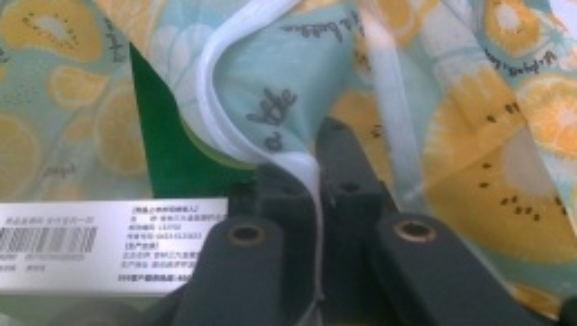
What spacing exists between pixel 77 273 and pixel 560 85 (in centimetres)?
24.1

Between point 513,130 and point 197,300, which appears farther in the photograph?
point 513,130

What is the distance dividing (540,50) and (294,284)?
9.28 inches

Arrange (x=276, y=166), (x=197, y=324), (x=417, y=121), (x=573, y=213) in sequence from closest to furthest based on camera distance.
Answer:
(x=197, y=324), (x=276, y=166), (x=417, y=121), (x=573, y=213)

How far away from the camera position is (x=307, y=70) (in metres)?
0.098

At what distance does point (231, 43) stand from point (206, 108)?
0.017 m

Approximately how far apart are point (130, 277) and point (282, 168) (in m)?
0.067

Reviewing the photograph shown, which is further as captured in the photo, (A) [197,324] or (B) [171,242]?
(B) [171,242]

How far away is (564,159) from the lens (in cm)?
23.6

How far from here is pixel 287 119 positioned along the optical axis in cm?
9.3

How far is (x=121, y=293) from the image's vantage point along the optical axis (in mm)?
129

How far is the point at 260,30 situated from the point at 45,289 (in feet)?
0.310

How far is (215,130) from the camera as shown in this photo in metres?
0.092

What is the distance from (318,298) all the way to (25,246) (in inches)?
4.10

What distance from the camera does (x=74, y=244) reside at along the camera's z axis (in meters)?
0.142

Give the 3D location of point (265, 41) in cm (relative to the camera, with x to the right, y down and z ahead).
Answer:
(-0.5, -2.6, 10.3)

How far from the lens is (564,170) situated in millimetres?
233

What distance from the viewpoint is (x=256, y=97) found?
94mm

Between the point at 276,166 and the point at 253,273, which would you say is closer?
the point at 253,273

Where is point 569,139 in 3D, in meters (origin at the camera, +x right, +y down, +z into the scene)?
(0.133, -0.012, 0.240)

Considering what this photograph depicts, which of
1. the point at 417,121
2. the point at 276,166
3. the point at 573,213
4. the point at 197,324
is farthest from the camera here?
the point at 573,213

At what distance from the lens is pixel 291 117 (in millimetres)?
94

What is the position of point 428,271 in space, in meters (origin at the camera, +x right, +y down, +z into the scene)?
(0.017, 0.014, 0.064)
